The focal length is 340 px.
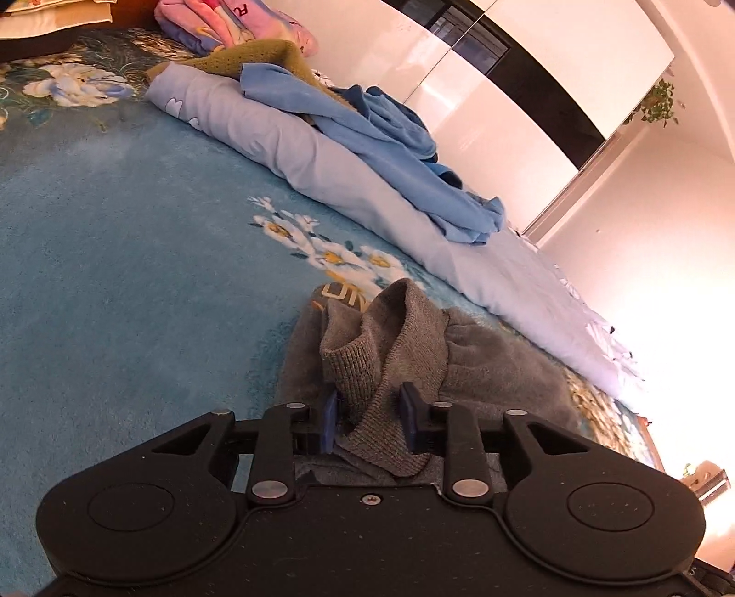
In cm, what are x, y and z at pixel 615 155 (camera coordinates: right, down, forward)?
(257.3, -159.5, 270.1)

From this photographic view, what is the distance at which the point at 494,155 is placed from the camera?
5.470ft

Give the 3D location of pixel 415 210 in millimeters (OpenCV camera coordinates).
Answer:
(61, -135, 470)

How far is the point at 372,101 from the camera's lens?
0.550m

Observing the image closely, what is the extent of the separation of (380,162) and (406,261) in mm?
147

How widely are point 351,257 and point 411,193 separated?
15.7 cm

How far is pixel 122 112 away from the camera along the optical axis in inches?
11.59

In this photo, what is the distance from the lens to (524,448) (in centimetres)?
7.3

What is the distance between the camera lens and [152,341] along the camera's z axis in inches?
6.57

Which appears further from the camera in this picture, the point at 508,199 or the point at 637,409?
the point at 508,199

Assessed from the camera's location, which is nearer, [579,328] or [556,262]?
[579,328]

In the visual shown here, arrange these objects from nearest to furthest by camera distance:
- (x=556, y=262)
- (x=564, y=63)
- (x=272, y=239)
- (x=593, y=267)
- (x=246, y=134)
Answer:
(x=272, y=239), (x=246, y=134), (x=564, y=63), (x=593, y=267), (x=556, y=262)

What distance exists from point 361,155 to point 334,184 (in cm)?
7.8

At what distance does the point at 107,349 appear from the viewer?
14.3 cm

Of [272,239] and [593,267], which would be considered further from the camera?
[593,267]

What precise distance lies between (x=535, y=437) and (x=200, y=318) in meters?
0.199

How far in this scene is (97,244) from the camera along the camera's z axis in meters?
0.177

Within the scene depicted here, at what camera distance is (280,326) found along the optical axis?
0.805 ft

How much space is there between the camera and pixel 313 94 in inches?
16.16

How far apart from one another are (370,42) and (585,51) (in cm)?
120.4

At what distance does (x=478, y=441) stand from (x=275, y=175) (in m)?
0.419

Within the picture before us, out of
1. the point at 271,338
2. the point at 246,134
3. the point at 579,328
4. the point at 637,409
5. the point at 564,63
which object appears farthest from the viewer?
the point at 564,63

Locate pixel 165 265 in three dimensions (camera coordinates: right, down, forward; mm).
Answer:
(-147, -29, 211)
